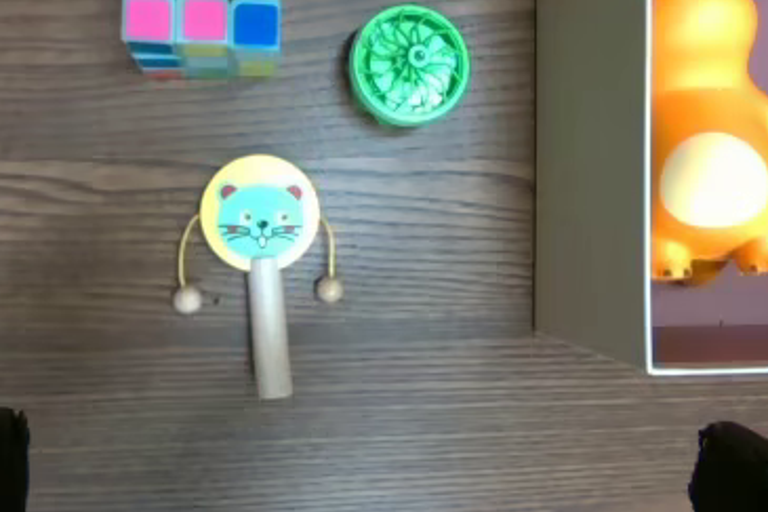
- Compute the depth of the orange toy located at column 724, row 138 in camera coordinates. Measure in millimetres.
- 268 mm
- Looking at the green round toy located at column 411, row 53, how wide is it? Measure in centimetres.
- 5.1 cm
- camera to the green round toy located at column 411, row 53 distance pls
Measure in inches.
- 11.6 in
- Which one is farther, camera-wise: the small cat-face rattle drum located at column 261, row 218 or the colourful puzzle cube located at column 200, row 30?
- the small cat-face rattle drum
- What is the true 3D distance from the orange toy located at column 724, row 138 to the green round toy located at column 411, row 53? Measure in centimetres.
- 13.1 cm
